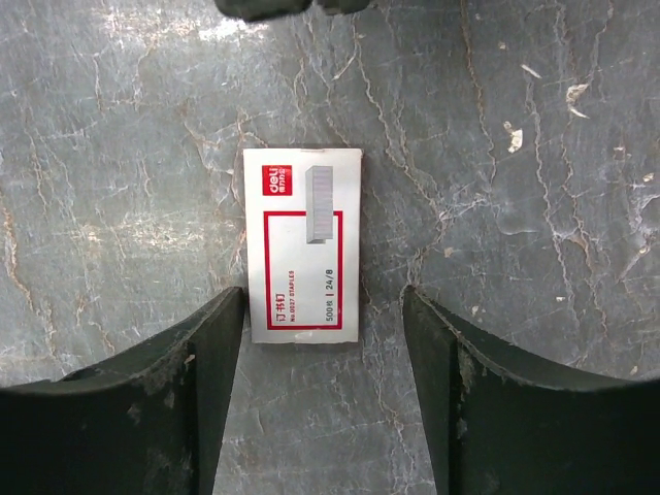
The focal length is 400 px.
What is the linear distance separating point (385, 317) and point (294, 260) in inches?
1.71

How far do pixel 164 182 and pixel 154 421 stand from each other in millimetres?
98

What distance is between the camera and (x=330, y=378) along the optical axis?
0.161m

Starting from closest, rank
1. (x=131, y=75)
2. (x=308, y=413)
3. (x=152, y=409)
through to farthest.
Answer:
1. (x=152, y=409)
2. (x=131, y=75)
3. (x=308, y=413)

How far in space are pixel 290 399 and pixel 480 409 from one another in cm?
10.4

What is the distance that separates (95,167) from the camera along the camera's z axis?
0.144m

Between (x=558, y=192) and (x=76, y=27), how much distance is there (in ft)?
0.582

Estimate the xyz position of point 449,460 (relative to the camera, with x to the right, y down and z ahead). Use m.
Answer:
(0.028, 0.049, 0.092)

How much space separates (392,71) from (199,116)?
6.8 cm

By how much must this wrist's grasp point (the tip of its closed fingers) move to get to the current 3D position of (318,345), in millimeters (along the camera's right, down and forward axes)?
(-2, 20, 8)

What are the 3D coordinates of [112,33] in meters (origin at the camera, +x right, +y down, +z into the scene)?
(-0.073, -0.072, 0.135)

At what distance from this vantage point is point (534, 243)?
0.150 meters

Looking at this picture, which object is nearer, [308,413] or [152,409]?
[152,409]

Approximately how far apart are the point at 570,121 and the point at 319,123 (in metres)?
0.089

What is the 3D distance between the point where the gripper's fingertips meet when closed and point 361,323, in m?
0.020

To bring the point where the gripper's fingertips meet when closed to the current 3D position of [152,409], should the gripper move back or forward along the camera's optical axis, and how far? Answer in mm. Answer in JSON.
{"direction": "back", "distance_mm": 82}

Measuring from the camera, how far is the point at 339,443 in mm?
167

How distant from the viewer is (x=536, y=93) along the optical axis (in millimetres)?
139

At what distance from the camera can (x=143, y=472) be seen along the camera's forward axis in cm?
6.8

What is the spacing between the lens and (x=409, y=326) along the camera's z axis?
0.428 ft

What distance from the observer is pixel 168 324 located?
0.511ft

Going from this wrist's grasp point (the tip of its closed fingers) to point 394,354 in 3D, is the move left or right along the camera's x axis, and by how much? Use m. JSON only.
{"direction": "right", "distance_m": 0.028}

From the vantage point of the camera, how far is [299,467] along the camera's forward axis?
169 millimetres

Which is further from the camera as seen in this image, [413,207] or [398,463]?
[398,463]

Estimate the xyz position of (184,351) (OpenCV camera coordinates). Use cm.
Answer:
(-3.2, 2.3, 8.9)

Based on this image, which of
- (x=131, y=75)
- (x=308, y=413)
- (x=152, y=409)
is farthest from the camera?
(x=308, y=413)

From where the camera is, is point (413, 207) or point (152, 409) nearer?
point (152, 409)
